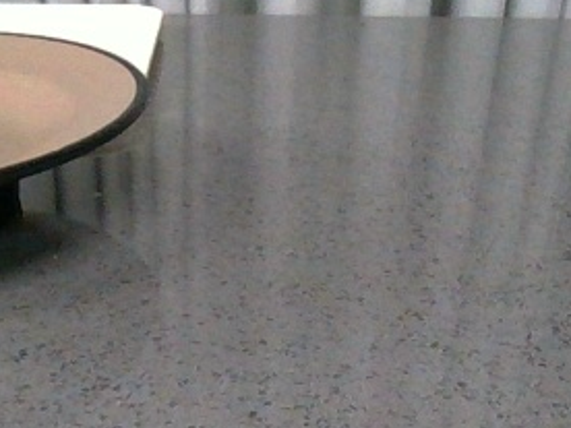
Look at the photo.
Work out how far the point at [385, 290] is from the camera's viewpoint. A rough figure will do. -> roughly 0.29 m
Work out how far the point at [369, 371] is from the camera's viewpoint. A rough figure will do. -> roughly 0.24 m
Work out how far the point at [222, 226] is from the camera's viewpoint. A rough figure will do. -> roughly 0.34 m
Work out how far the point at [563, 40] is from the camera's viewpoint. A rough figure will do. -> roughly 0.70 m
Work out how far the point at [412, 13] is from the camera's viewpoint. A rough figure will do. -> roughly 0.75 m
